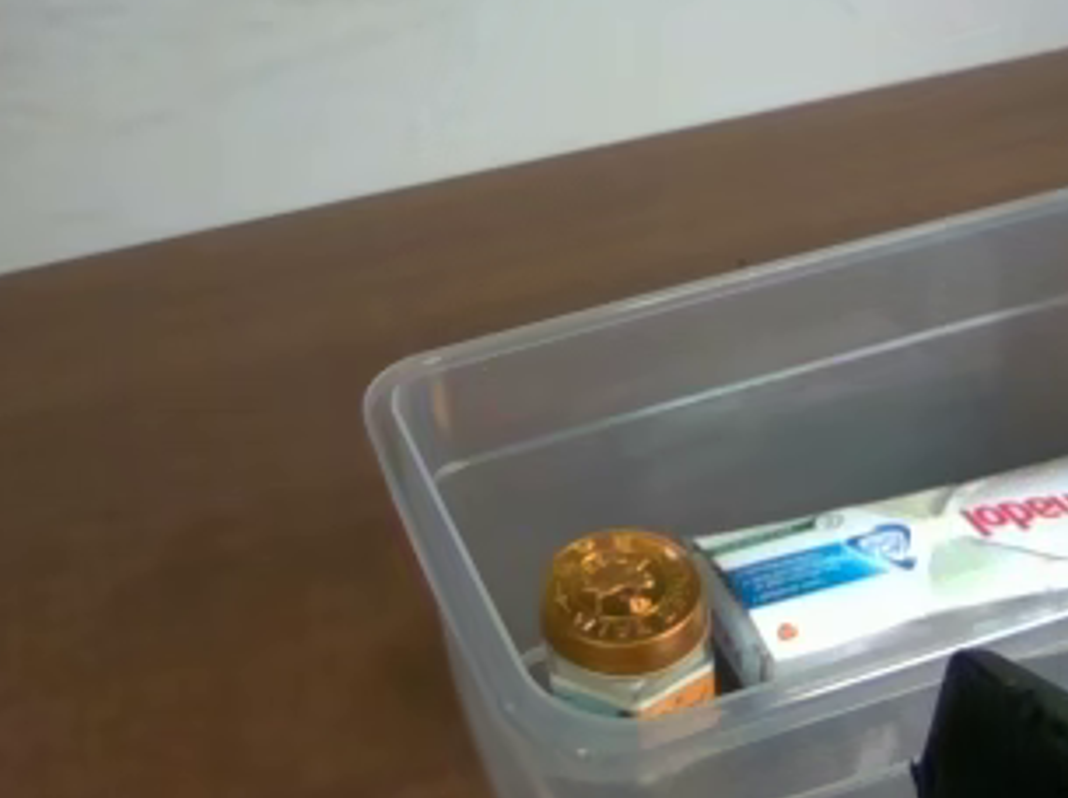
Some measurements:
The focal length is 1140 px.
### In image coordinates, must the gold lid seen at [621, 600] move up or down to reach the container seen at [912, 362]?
up

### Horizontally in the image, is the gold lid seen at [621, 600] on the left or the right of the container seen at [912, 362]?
left

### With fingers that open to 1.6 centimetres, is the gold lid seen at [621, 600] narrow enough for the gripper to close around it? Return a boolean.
false

